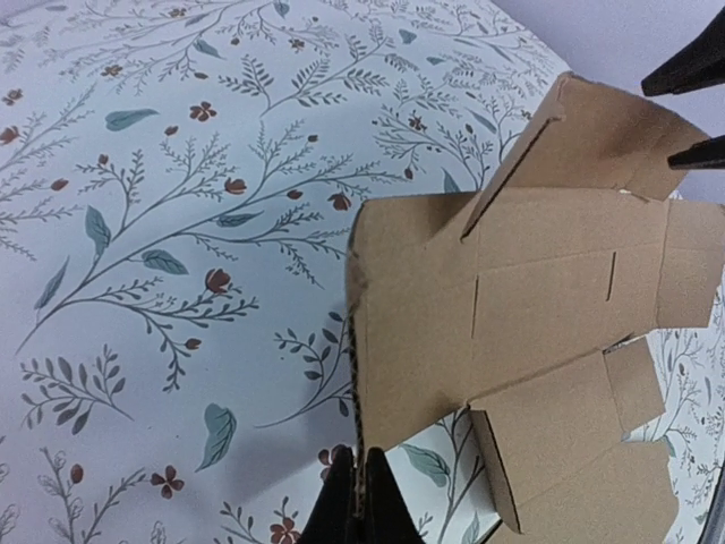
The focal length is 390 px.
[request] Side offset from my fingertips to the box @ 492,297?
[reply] Right 0.058m
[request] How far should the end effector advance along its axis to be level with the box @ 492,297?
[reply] 0.080m
